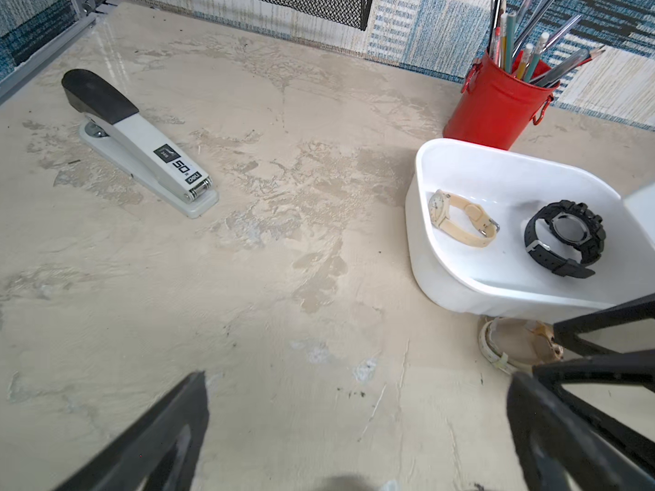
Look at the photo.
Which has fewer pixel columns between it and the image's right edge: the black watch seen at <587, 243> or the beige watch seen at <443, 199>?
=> the black watch
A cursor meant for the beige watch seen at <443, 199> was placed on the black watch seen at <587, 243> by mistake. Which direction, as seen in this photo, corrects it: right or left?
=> left
